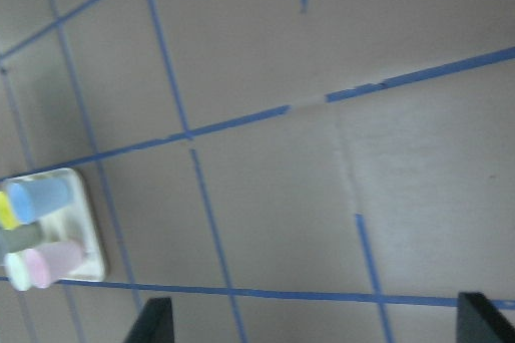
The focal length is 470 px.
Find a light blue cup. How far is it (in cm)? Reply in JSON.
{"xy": [36, 198], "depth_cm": 75.2}
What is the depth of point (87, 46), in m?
0.761
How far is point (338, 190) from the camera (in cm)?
54.9
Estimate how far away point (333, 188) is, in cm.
55.2
